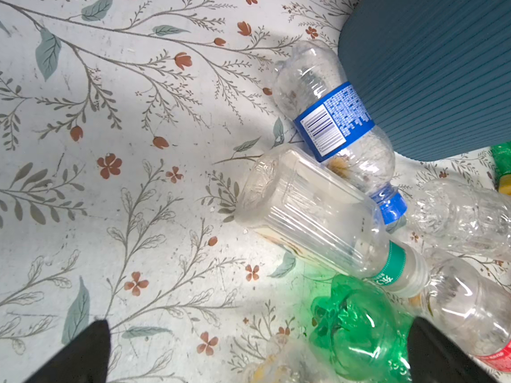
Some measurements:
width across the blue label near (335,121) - 54 mm
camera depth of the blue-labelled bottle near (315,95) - 239 mm
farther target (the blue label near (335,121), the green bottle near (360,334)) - The blue label
